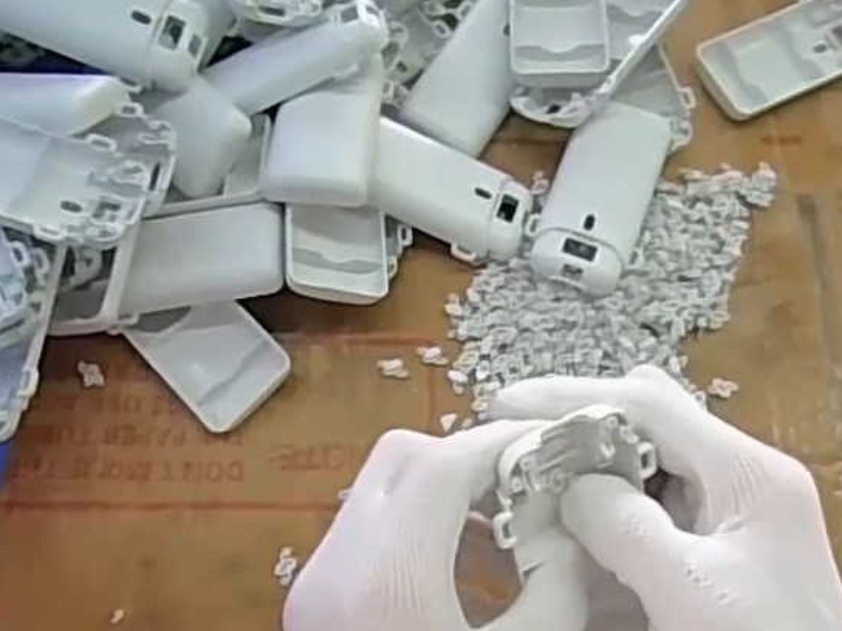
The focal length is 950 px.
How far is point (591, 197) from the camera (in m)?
0.435
